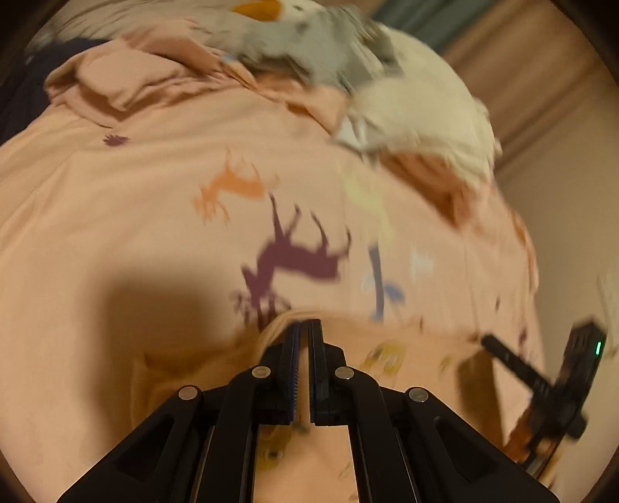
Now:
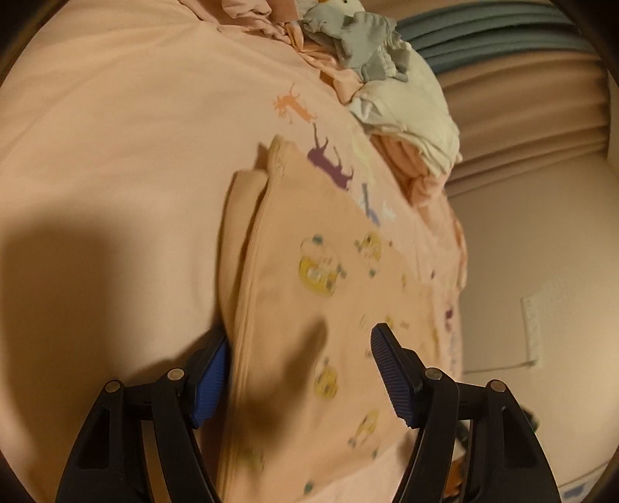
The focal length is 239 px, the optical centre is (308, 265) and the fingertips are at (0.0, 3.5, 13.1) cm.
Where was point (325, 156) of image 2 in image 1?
[294, 243]
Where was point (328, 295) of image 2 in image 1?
[274, 464]
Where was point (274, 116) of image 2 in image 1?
[196, 224]
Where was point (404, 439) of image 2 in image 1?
out of view
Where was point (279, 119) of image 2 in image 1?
[205, 226]
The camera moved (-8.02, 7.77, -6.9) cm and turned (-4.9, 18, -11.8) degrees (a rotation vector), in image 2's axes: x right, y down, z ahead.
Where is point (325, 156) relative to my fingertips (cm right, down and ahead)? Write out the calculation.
Same point in image 1: (294, 243)
Lens distortion: small
Without the rotation = (294, 243) rotated by (4.9, -18, 11.8) degrees = (222, 209)
Shift in x = 222 − 325 = -103 px
Pixels from centre = 222 − 308 = -86 px
Depth = (focal length × move right − pixels from centre × move ahead) / shift = (239 × (-8.02) − (-86) × (-6.9)) / (-103) = (-1916.78 − 593.4) / (-103) = -2510.18 / (-103) = 24.4 cm
Right of the camera ≈ 1.9 cm
Down from the camera ≈ -12.0 cm
From the fingertips = (right, down, depth) − fingertips = (1.9, -12.0, 24.4) − (0.0, 3.5, 13.1) = (1.9, -15.5, 11.3) cm
Between the fingers? no
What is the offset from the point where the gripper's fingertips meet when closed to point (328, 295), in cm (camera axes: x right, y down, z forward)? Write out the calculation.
Same point in image 1: (274, 464)
Lens distortion: too large to triangulate
Depth ≈ 15.6 cm
Right of the camera = (x − centre x) × depth / focal length = (328 − 308) × 15.6 / 239 = 1.3 cm
Down from the camera = (y − centre y) × depth / focal length = (295 − 265) × 15.6 / 239 = 2.0 cm
From the fingertips = (right, down, depth) − fingertips = (1.3, 2.0, 15.6) − (0.0, 3.5, 13.1) = (1.3, -1.5, 2.5) cm
Between the fingers? no
